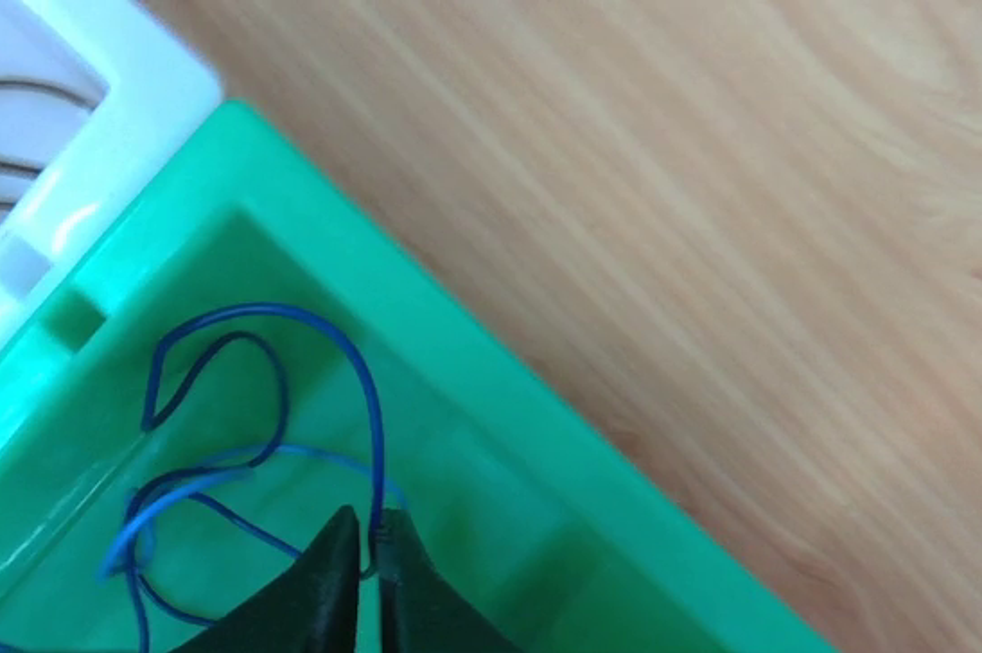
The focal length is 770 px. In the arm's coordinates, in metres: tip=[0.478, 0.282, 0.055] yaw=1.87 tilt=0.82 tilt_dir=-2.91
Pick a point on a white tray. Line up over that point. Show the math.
White tray: pixel (90, 45)
Spot straight below the gripper: (369, 503)
Offset right in the image ≈ -0.037 m
Offset up in the image ≈ 0.070 m
Image right, in the arm's axes = (cos(yaw), sin(yaw)) = (cos(1.87), sin(1.87)) = (-0.295, 0.956)
Image up, in the arm's axes = (-sin(yaw), cos(yaw)) = (-0.956, -0.295)
Move = offset right × image right + offset up × image up = -0.037 × (-0.295, 0.956) + 0.070 × (-0.956, -0.295) = (-0.056, -0.056) m
Target = tip + move = (0.478, 0.282) + (-0.056, -0.056) = (0.422, 0.226) m
Length of the move = √((-0.056)² + (-0.056)²) = 0.079 m
Lined up before moving (within 0.02 m)? 0.079 ≥ 0.02, so no
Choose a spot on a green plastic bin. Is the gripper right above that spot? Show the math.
Green plastic bin: pixel (525, 546)
Spot straight below the gripper: (369, 503)
Offset right in the image ≈ 0.037 m
Offset up in the image ≈ -0.010 m
Image right, in the arm's axes = (cos(yaw), sin(yaw)) = (cos(1.87), sin(1.87)) = (-0.295, 0.956)
Image up, in the arm's axes = (-sin(yaw), cos(yaw)) = (-0.956, -0.295)
Move = offset right × image right + offset up × image up = 0.037 × (-0.295, 0.956) + (-0.010) × (-0.956, -0.295) = (-0.001, 0.038) m
Target = tip + move = (0.478, 0.282) + (-0.001, 0.038) = (0.477, 0.320) m
Length of the move = √((-0.001)² + 0.038²) = 0.038 m
Lined up (within 0.02 m)? 0.038 ≥ 0.02, so no
